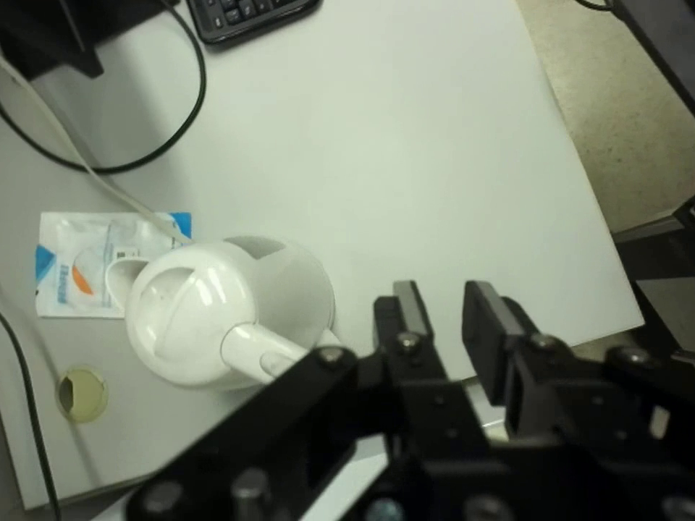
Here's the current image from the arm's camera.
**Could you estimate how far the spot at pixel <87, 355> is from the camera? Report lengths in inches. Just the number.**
27.0

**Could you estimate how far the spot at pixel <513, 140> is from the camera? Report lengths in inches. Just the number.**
24.7

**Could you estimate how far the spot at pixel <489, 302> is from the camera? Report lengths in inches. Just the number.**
6.1

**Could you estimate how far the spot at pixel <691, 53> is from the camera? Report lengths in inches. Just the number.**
19.5

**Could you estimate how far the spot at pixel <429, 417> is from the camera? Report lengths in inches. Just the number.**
3.7

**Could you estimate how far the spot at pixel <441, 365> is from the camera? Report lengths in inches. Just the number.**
4.7

